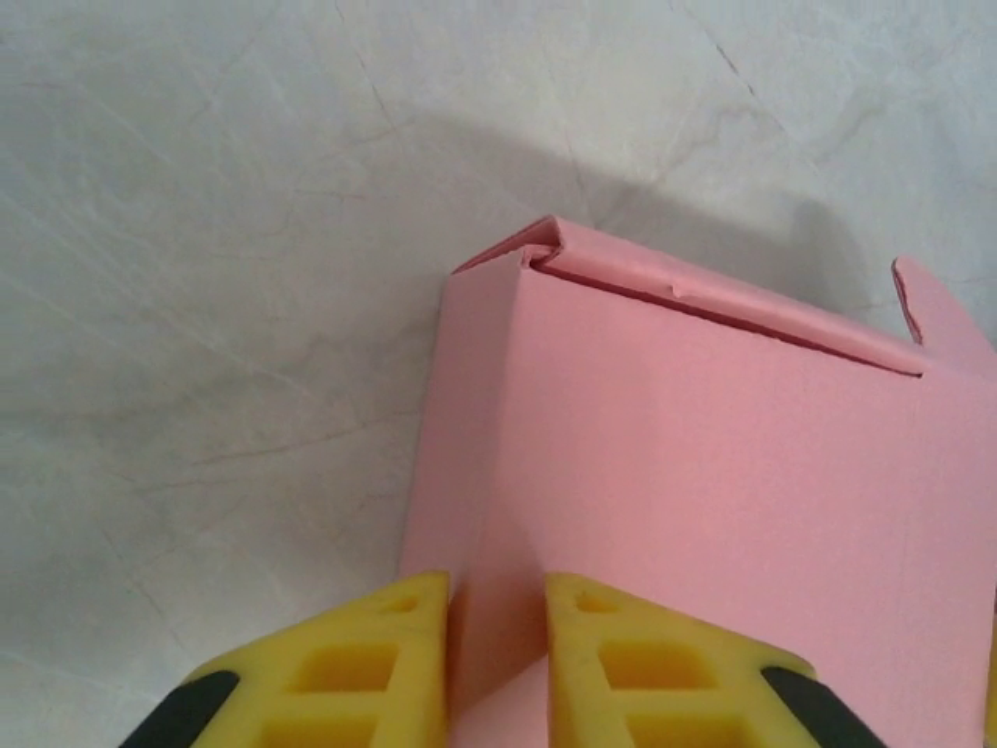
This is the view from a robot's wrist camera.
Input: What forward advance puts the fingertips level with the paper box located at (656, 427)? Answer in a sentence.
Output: The fingertips would come level with the paper box located at (656, 427) after a forward move of 0.9 in.
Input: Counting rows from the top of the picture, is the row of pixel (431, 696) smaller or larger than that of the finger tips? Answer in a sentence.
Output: The row number is larger for pixel (431, 696).
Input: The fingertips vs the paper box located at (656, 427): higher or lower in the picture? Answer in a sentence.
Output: In the picture, the fingertips appear lower than the paper box located at (656, 427).
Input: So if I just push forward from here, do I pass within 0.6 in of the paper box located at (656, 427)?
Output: no
